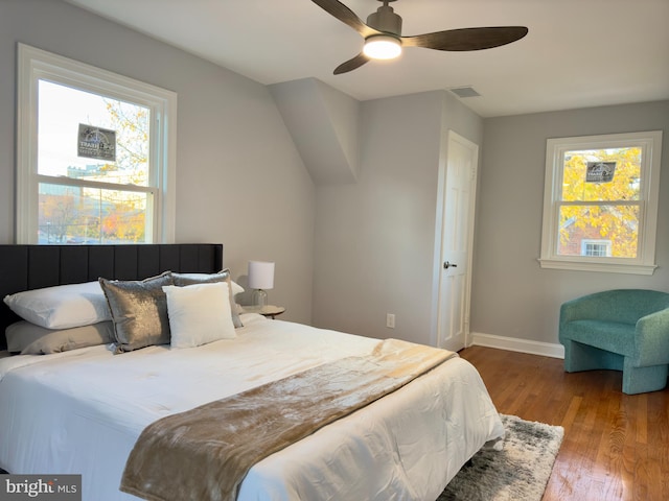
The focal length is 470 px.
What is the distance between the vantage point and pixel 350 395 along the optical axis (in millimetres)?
1896

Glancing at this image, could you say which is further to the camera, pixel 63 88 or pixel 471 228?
pixel 471 228

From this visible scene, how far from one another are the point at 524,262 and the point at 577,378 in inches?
51.2

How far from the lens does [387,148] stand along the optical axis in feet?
14.5

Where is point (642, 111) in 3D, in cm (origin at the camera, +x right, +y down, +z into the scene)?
(286, -130, 435)

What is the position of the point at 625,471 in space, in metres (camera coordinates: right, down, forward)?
(1.58, 1.20, 2.54)

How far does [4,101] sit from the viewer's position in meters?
2.47

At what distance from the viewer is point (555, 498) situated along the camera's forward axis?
2281 millimetres

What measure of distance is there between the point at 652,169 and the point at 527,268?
4.72 feet

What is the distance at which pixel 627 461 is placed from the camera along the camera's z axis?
2.65 metres

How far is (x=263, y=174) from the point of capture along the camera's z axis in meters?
4.18

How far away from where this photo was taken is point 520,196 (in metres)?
4.96

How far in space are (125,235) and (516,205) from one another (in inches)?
151

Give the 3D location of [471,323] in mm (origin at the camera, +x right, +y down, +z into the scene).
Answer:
(1534, 811, 5227)

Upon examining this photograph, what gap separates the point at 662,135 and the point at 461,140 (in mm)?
1773

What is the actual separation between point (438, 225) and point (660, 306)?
6.61 feet

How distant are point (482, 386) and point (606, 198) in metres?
2.99

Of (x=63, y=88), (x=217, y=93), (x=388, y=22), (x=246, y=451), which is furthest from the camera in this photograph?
(x=217, y=93)

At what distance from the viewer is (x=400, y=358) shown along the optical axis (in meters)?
2.44

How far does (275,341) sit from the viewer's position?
8.83ft

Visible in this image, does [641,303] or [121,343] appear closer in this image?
[121,343]

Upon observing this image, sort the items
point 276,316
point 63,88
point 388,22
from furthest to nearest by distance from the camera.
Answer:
point 276,316, point 63,88, point 388,22

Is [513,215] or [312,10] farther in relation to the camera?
[513,215]
